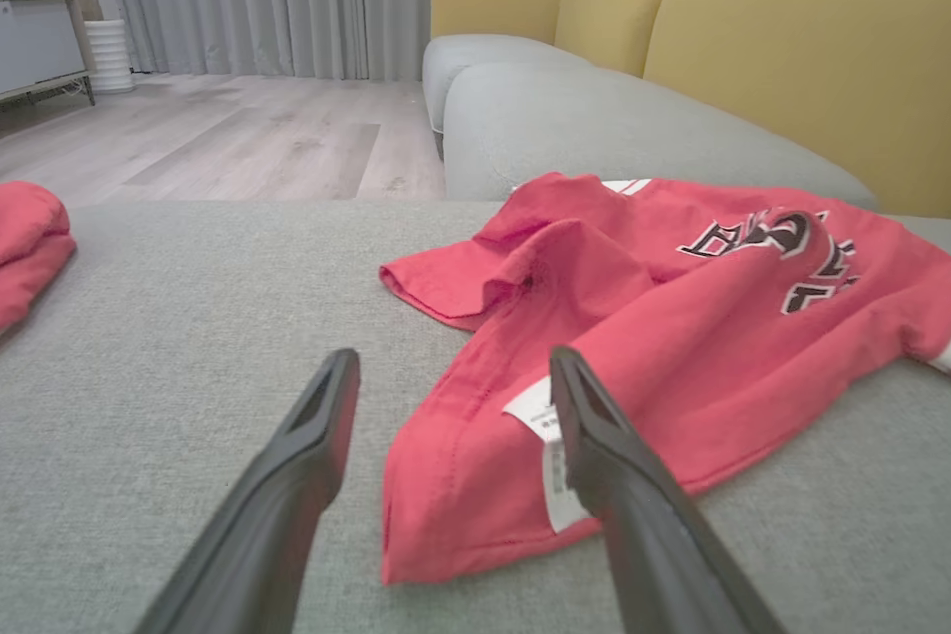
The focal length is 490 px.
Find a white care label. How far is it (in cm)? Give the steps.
Position in the image: (529, 405)
Opposite edges: (525, 389), (565, 527)
Apparent size = √((565 - 525)² + (527 - 389)²) = 144 px
True size ≈ 4.6 cm
Distance from the camera = focal length × true size / apparent size = 490 × 4.6 / 144 = 15.7 cm
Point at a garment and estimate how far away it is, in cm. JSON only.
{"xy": [734, 298], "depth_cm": 21.8}
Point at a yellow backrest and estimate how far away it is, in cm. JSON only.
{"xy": [898, 50], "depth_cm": 66.0}
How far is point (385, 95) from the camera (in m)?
2.824
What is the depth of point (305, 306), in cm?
25.7
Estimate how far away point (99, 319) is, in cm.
24.7
